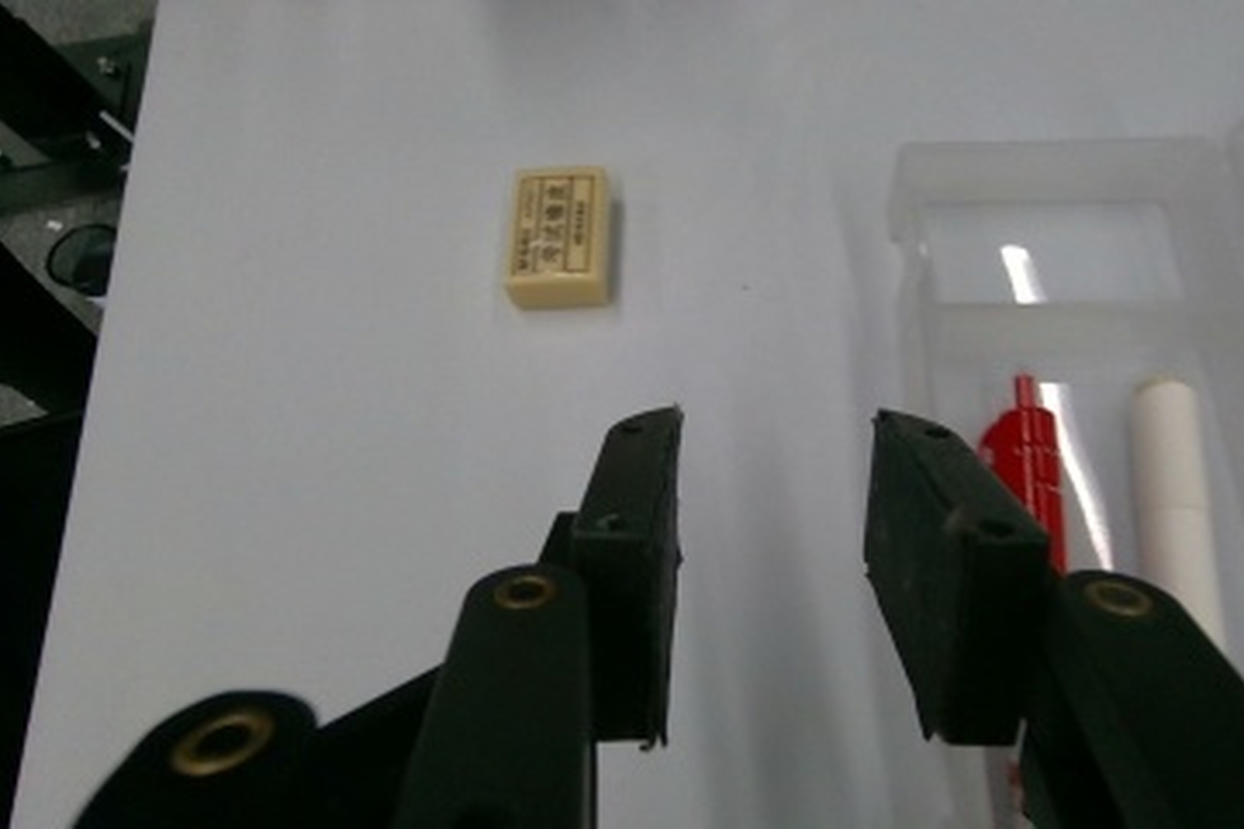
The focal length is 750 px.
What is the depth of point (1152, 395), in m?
0.152
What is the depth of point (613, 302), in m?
0.183
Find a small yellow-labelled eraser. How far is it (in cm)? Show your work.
Location: (558, 278)
Edge pixels: (555, 306), (560, 172)
Apparent size = √((560 − 555)² + (306 − 172)²) = 134 px
Actual size ≈ 3.3 cm
Depth = focal length × actual size ÷ apparent size = 750 × 3.3 ÷ 134 = 18.5 cm
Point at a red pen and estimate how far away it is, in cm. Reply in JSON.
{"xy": [1021, 440], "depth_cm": 15.2}
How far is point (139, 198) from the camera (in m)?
0.204
